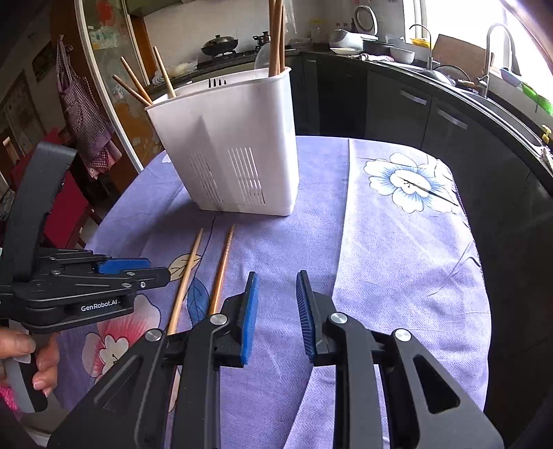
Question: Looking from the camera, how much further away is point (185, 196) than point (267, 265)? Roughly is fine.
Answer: 0.09 meters

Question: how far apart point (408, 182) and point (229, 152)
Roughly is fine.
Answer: 0.25 meters

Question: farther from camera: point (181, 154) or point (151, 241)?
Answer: Point (151, 241)

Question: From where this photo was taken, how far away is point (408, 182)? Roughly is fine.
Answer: 0.26 meters

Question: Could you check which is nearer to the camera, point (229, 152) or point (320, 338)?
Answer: Point (320, 338)

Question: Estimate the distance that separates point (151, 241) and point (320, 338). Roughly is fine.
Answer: 0.27 meters

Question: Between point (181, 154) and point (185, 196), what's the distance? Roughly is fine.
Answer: 0.12 meters

